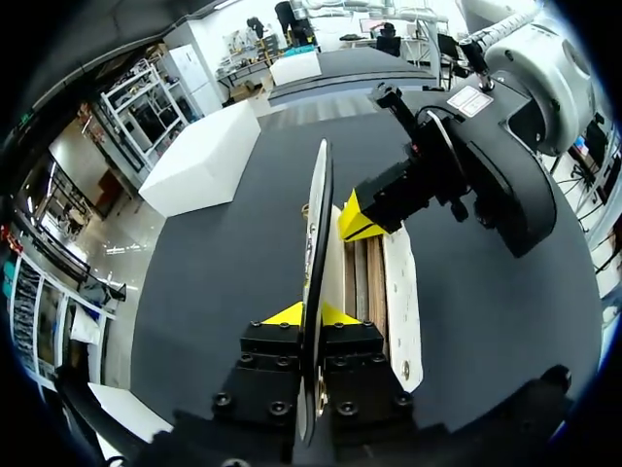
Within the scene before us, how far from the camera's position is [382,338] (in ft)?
0.251

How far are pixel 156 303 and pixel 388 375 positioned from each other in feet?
1.818

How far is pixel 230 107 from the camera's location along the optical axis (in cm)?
61.2

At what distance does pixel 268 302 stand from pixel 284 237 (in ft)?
0.431

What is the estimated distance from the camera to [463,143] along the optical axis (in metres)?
0.085

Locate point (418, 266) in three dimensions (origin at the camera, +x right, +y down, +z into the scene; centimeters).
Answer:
(17.9, 5.7, 30.5)

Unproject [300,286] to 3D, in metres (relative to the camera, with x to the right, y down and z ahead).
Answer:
(-0.017, 0.093, 0.342)

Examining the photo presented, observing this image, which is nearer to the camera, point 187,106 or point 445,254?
point 445,254

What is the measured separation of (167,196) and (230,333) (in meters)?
0.441

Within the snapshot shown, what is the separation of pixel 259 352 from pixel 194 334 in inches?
14.42

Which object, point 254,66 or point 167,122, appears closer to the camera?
point 167,122

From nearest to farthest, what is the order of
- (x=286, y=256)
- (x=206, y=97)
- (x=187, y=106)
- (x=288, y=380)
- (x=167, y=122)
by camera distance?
(x=288, y=380) < (x=286, y=256) < (x=167, y=122) < (x=187, y=106) < (x=206, y=97)

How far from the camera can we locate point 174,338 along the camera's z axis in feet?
1.090

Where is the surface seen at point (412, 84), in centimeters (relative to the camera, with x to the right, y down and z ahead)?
(57.0, -82.6, 82.5)

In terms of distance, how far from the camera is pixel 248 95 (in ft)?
13.312

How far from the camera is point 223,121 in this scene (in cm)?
53.5

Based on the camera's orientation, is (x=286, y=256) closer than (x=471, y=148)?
No

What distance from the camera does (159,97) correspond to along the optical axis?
2.416 m

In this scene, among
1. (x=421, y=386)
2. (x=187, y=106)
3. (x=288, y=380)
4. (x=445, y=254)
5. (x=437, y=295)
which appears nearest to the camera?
(x=288, y=380)

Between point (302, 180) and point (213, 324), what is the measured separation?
1.239ft

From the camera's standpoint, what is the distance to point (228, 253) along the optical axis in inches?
16.56

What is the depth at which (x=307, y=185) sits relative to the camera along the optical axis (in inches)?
18.62

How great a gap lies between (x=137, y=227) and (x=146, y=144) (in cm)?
128.9
